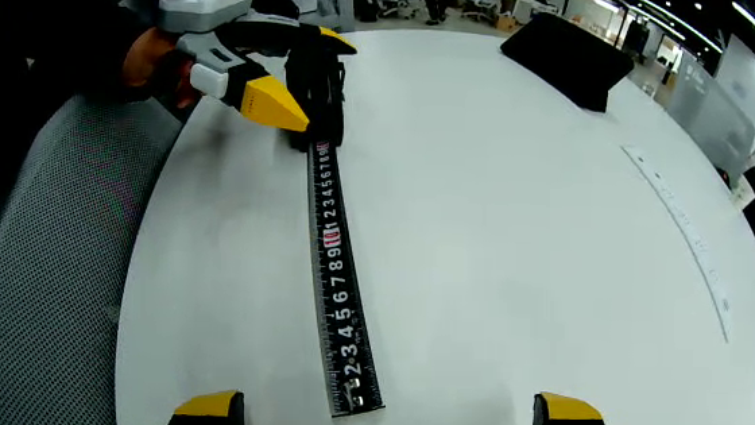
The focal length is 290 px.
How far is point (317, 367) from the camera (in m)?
0.141
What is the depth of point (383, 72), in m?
0.305
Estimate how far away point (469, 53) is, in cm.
36.6
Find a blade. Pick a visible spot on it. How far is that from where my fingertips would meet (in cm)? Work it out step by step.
Where the fingertips would meet: pixel (396, 384), depth ≈ 12.5 cm
Blade: pixel (339, 304), depth ≈ 14.9 cm
Forward = object depth − fingertip depth = 14.9 − 12.5 = 2.4 cm
Right of the fingertips ≈ -3.0 cm
Down from the fingertips ≈ -3.5 cm
Distance = √(forward² + right² + down²) = √(2.4² + (-3.0)² + (-3.5)²) = 5.2 cm
